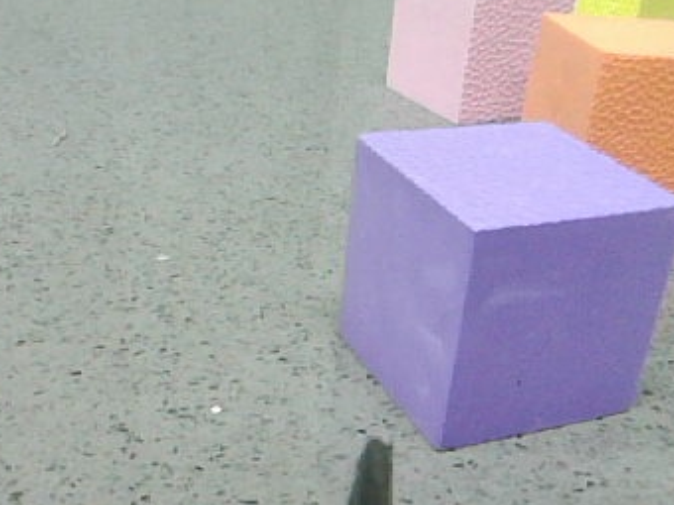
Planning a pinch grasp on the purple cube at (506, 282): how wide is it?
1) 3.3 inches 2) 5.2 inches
1) 3.3 inches
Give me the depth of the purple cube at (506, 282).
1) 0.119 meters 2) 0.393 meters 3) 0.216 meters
3) 0.216 meters
